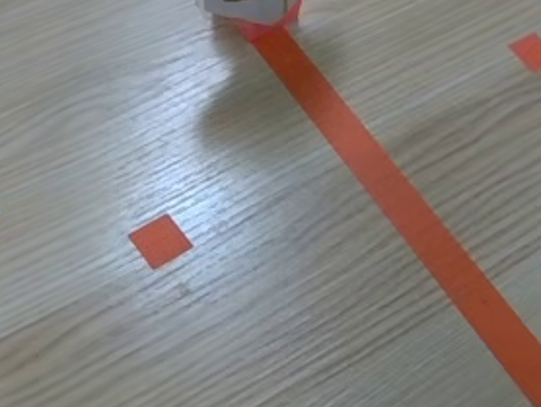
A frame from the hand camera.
Input: how far away is point (176, 341) from the camera in this shot
(a) 12 cm
(b) 19 cm
(c) 48 cm
(d) 30 cm
Output: (d)
Input: Estimate the camera's range to point (158, 141).
(a) 34 cm
(b) 20 cm
Output: (a)
Input: How far is point (287, 8) from me, looking through this camera?
(a) 36 cm
(b) 18 cm
Output: (a)
